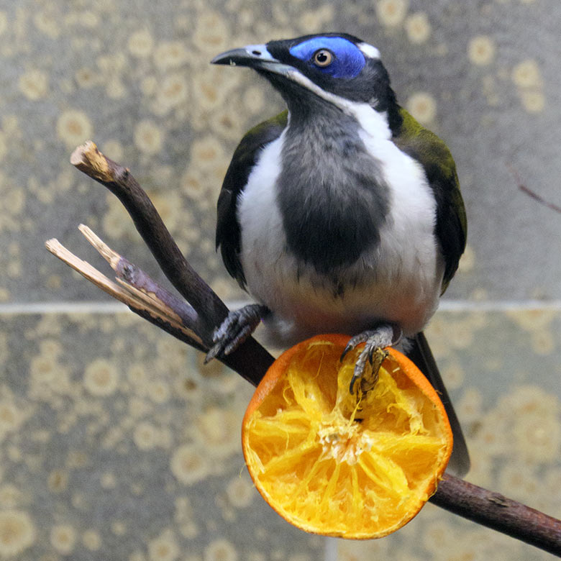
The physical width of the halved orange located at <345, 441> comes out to 2.8 in.
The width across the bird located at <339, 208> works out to 3.7 in.
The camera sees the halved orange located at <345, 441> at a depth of 14.3 in.
